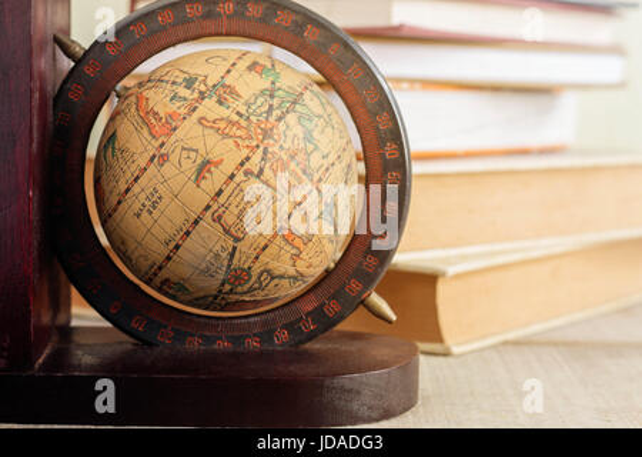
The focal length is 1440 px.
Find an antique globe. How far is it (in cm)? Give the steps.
Pixel: (226, 182)
Opposite edges: (180, 59), (271, 304)
Span in pixels = sqrt((271 - 180)^2 + (304 - 59)^2) = 261 px
Physical span ≈ 9.8 cm
Depth = focal length * physical span / span in pixels = 1440 * 9.8 / 261 = 54.1 cm
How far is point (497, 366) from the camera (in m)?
0.646
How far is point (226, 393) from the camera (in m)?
0.541
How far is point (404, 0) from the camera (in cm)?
66.2
